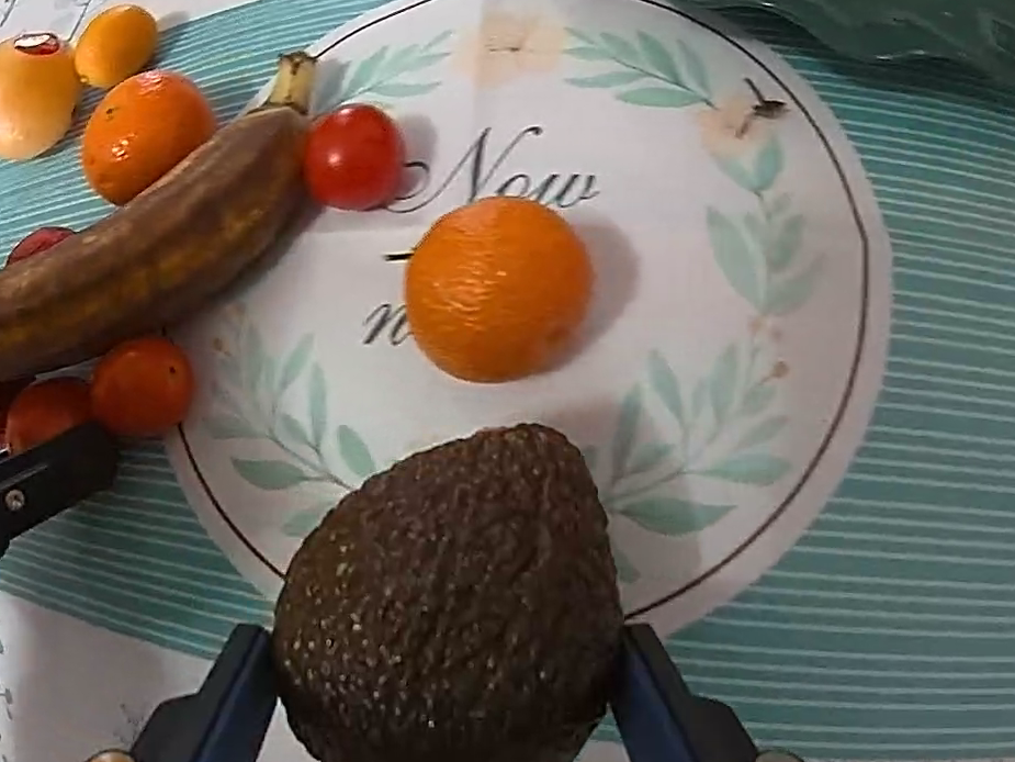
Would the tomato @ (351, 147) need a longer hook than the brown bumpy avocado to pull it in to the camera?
yes

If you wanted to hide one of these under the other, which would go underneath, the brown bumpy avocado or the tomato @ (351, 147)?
the tomato

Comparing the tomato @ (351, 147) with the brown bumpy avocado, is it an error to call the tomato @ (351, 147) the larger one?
yes

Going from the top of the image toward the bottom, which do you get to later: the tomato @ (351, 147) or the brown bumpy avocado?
the brown bumpy avocado

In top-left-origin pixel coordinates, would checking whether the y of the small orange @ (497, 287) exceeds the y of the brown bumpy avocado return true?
no

